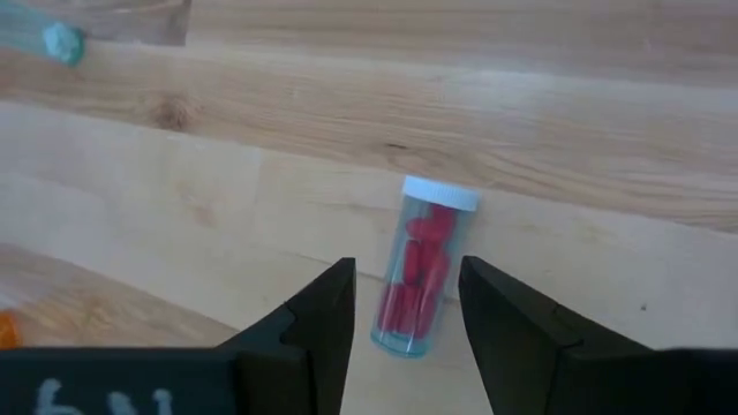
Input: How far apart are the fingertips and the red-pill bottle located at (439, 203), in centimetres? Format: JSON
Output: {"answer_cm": 2.7}
